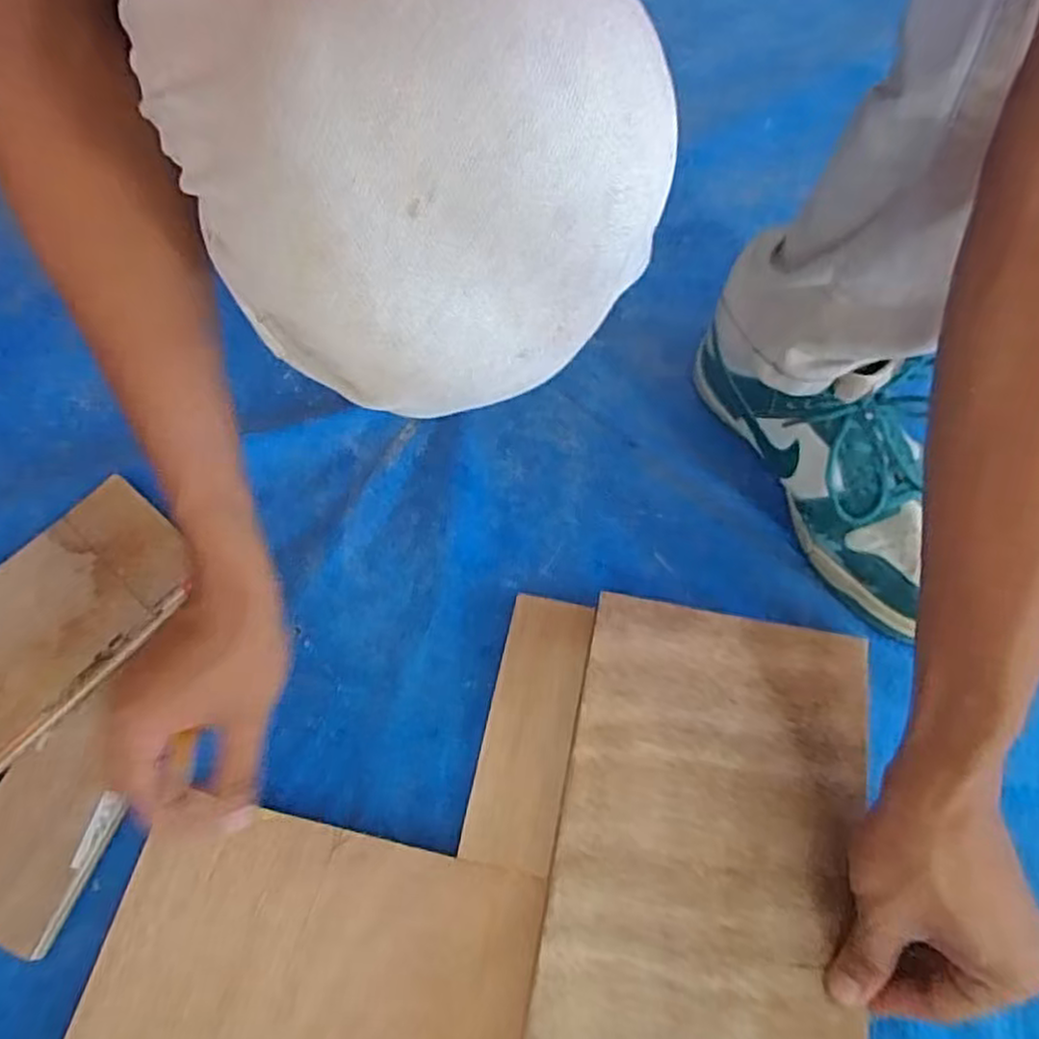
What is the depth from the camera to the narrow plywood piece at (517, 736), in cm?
45.2
